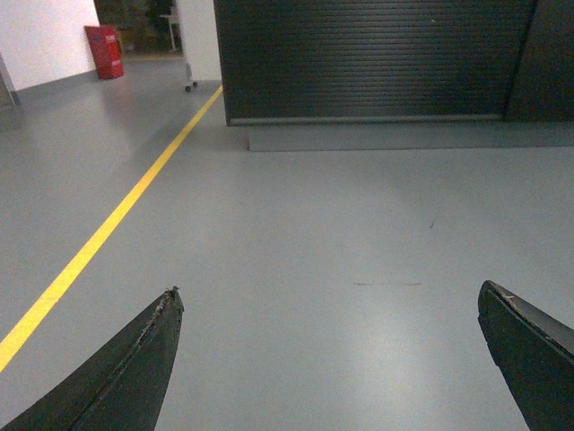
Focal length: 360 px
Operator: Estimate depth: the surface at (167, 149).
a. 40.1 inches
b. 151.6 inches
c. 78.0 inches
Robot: c. 78.0 inches
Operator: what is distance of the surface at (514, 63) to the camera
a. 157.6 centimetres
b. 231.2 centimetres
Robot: a. 157.6 centimetres
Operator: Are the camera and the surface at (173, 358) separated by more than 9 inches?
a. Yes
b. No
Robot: b. No
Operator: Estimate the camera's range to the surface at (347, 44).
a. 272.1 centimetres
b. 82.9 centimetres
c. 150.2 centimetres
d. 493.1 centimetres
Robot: c. 150.2 centimetres
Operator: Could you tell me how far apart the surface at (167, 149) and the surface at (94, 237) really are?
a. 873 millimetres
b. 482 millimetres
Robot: a. 873 millimetres
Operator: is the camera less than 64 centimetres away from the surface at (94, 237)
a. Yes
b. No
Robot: b. No
